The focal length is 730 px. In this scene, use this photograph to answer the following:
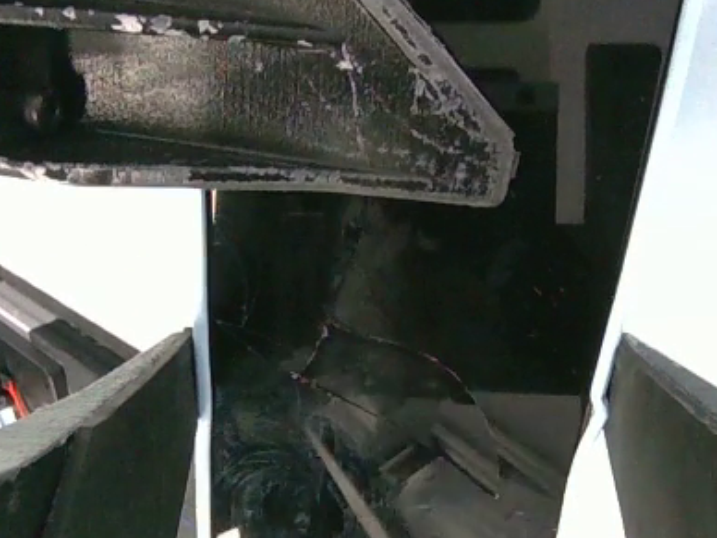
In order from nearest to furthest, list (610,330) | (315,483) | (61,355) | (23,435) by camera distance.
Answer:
(23,435) → (610,330) → (315,483) → (61,355)

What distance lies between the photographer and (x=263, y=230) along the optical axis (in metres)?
0.13

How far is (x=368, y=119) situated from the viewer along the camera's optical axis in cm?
10.4

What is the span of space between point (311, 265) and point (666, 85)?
0.07 metres

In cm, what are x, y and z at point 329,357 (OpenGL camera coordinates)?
(-0.5, -1.7, -14.2)

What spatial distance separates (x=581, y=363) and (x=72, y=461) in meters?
0.09

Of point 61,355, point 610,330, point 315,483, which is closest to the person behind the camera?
point 610,330

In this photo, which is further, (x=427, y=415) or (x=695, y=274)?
(x=695, y=274)

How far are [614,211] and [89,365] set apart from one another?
378 millimetres

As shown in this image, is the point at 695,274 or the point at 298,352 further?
the point at 695,274

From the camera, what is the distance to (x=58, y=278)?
441 millimetres

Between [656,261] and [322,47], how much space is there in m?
0.11

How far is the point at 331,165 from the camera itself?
107 mm

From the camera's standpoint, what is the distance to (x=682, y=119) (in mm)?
155

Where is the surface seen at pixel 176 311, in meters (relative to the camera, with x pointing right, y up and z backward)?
(-0.086, -0.020, -0.352)

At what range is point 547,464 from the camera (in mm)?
144

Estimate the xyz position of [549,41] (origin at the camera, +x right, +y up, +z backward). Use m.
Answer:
(0.031, 0.036, -0.113)

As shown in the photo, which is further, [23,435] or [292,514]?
[292,514]

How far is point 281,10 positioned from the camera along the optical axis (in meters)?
0.10

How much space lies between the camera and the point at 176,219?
324 millimetres

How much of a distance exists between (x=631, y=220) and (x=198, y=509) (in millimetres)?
107

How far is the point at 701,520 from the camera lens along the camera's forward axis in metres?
0.09

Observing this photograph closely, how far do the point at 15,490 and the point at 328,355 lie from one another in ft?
0.23
